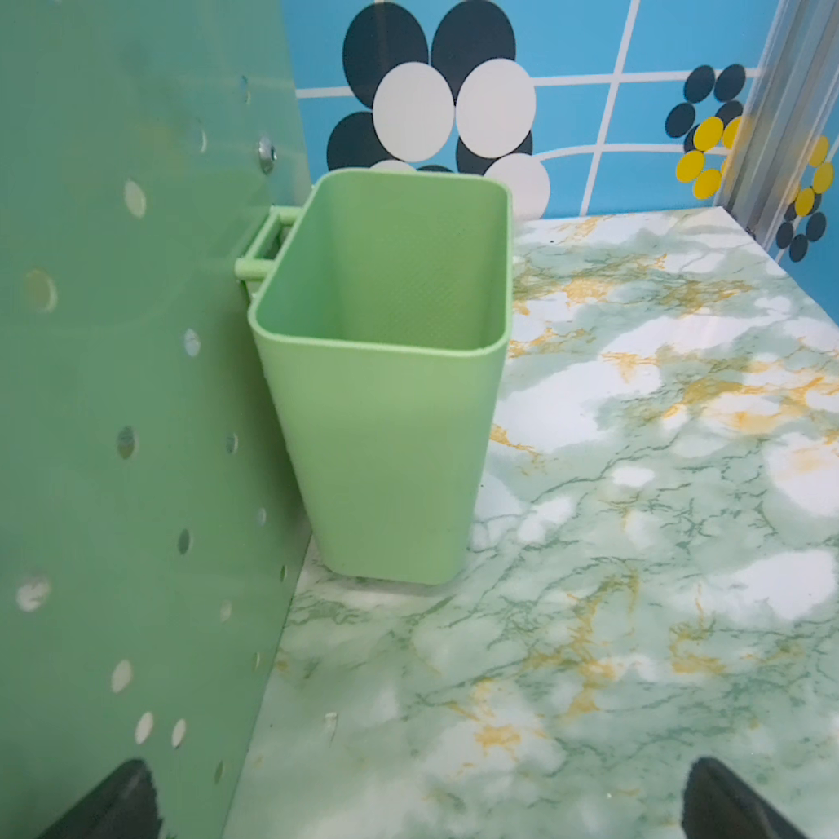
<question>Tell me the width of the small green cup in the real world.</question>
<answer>2.2 inches.</answer>
